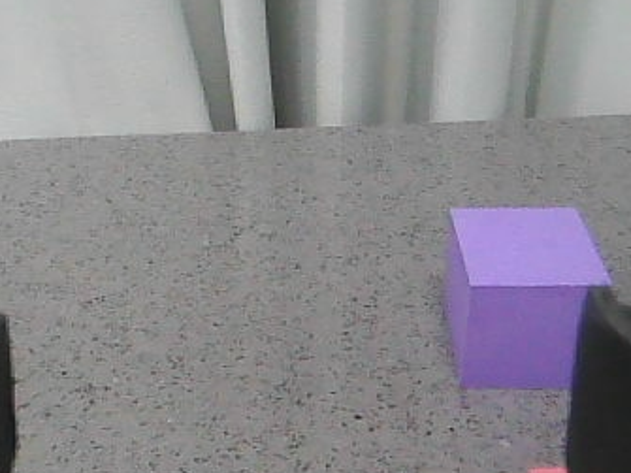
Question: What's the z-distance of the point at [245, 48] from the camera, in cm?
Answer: approx. 62 cm

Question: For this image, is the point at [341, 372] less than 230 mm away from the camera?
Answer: no

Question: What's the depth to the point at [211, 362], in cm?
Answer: approx. 45 cm

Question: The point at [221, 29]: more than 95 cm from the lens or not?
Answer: no

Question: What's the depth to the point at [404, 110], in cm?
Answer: approx. 69 cm

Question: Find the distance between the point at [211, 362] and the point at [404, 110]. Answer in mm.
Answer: approx. 305 mm

